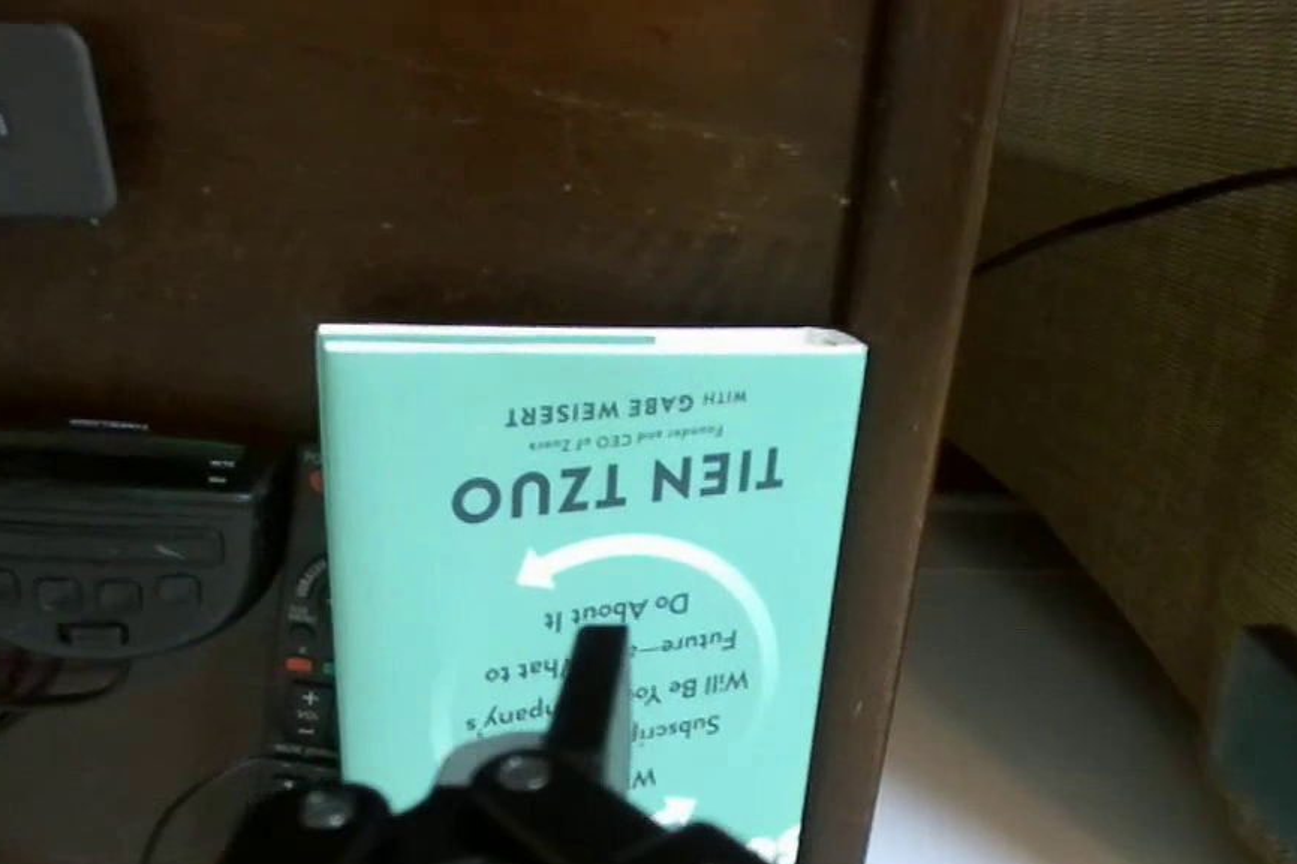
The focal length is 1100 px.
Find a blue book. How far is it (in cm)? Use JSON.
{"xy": [587, 476], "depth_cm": 32.0}
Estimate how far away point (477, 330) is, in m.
0.308
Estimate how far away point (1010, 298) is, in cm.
82.0
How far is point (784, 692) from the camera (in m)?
0.372
